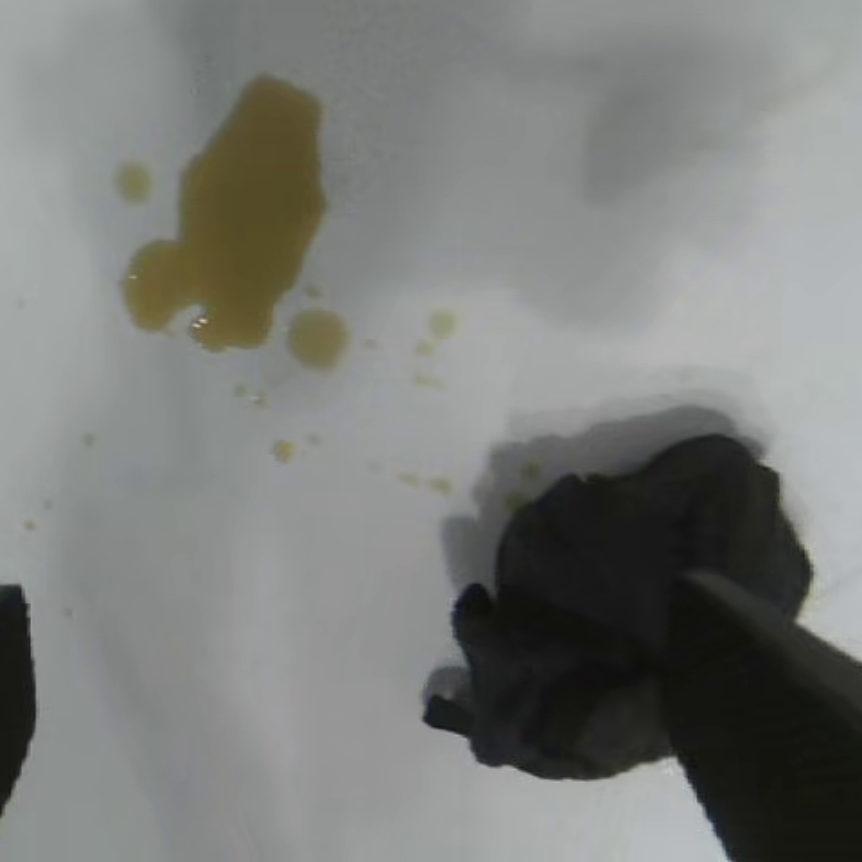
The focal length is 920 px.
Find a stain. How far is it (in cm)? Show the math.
Position in the image: (254, 202)
Endpoints: (196, 305), (303, 91)
Size in pixels = sqrt((303 - 196)^2 + (305 - 91)^2) = 239 px
True size: about 6.6 cm
Depth = focal length * true size / size in pixels = 920 * 6.6 / 239 = 25.4 cm
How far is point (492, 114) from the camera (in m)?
0.221
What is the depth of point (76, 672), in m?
0.311
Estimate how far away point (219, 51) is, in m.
0.245
